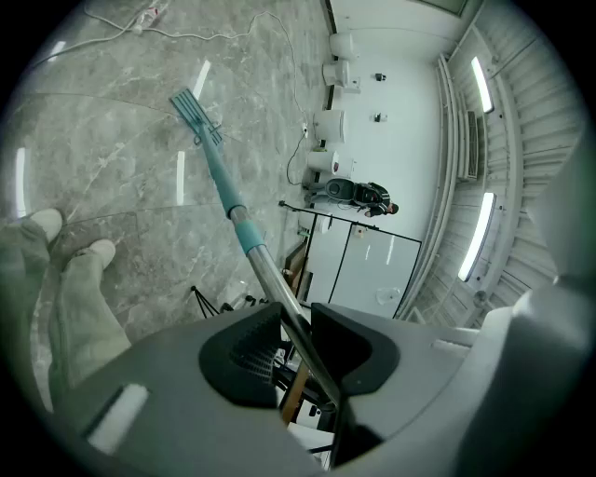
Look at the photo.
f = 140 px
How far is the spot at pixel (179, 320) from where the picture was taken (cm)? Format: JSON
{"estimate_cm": 61.8}
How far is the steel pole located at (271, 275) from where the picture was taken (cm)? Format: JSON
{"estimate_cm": 10.7}
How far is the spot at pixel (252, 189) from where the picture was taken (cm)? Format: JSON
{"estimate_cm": 103.4}
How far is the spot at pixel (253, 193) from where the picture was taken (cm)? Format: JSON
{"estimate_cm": 105.8}
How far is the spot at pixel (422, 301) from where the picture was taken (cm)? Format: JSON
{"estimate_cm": 230.8}
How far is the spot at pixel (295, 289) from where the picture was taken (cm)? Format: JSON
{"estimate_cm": 240.4}
